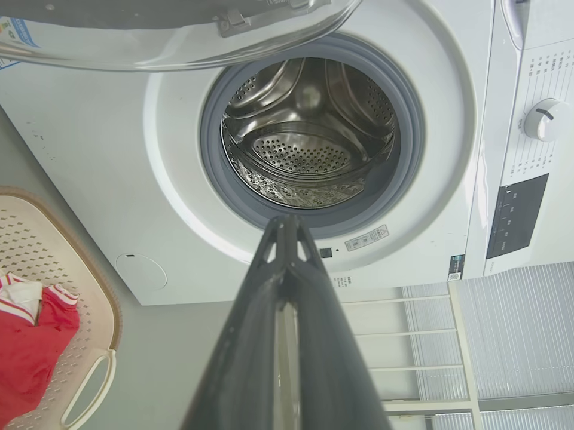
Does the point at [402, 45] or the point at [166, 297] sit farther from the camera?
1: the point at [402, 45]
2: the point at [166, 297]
2
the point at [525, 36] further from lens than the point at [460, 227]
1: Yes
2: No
2
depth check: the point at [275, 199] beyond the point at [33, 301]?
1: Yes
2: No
1
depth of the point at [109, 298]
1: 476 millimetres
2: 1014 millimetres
1
